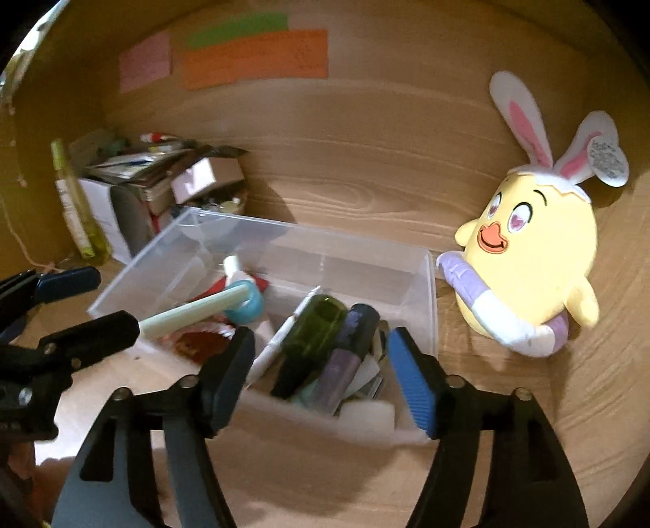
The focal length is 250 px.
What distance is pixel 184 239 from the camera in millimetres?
248

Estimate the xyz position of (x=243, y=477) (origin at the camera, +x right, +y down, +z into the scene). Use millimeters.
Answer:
(-56, 153, 131)

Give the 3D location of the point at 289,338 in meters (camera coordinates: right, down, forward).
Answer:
(-0.024, 0.055, 0.191)

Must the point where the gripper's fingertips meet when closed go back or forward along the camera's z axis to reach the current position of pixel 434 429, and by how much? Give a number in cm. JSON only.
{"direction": "back", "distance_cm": 6.8}

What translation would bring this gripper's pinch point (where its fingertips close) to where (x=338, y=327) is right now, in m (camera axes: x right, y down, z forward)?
(0.013, 0.009, 0.063)

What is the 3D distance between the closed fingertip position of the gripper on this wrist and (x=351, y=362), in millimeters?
51

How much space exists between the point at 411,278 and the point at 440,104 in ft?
0.640

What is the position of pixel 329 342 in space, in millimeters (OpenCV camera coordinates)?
(7, 56, 186)

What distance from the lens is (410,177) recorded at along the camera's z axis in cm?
27.5

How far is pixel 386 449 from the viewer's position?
5.96 inches

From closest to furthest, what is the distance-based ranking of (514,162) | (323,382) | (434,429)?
(434,429)
(323,382)
(514,162)

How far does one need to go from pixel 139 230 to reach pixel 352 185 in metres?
0.298

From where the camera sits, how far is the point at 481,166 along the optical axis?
0.234 m

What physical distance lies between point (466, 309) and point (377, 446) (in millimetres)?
147

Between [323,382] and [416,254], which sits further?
[416,254]

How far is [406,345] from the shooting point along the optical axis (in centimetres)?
9.7

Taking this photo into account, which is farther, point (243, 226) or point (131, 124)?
point (131, 124)

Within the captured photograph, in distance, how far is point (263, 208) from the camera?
35.9 centimetres

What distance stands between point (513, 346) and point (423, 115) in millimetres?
244

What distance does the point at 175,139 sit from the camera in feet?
0.990

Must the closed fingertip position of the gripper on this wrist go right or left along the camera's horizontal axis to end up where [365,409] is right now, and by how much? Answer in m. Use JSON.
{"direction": "right", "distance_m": 0.029}

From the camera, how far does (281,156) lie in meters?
0.302

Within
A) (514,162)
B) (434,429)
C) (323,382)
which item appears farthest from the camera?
(514,162)

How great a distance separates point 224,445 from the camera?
0.487 feet

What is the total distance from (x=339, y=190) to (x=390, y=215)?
74 millimetres

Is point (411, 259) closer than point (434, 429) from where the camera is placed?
No

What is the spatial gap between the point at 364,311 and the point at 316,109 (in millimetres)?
231
